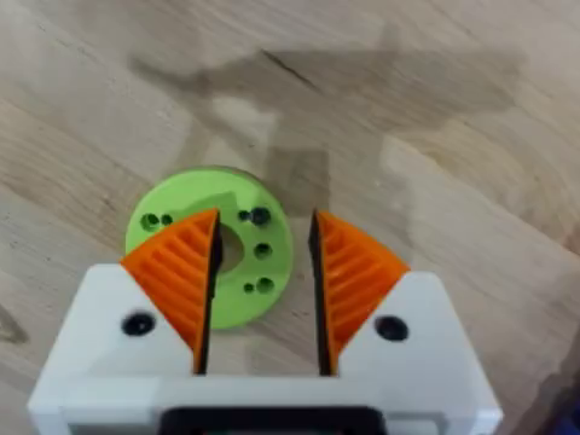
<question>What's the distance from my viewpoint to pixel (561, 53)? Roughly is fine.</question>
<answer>0.24m.</answer>
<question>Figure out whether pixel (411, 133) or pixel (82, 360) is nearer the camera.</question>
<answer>Pixel (82, 360).</answer>
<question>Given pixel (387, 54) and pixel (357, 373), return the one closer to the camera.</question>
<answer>Pixel (357, 373).</answer>
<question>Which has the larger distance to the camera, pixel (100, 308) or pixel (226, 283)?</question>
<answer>Pixel (226, 283).</answer>
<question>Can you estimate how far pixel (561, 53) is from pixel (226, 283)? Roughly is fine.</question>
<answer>0.21m.</answer>
